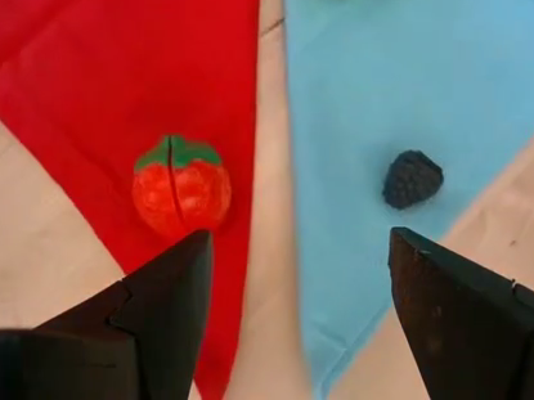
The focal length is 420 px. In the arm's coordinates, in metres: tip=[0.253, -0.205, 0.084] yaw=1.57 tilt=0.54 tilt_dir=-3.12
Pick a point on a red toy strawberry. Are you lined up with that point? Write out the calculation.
Red toy strawberry: at (183, 192)
Going straight down, the gripper lands at: (276, 248)
Error right in the image ~ -0.038 m
Error up in the image ~ 0.022 m
Image right, in the arm's axes = (cos(yaw), sin(yaw)) = (cos(1.57), sin(1.57)) = (0.001, 1.000)
Image up, in the arm's axes = (-sin(yaw), cos(yaw)) = (-1.000, 0.001)
Move = error right * image right + error up * image up = -0.038 * (0.001, 1.000) + 0.022 * (-1.000, 0.001) = (-0.022, -0.038) m
New position = tip + move = (0.253, -0.205) + (-0.022, -0.038) = (0.231, -0.243) m
Distance to move = sqrt((-0.022)**2 + (-0.038)**2) = 0.044 m
Lined up (within 0.02 m)? 0.044 >= 0.02, so no
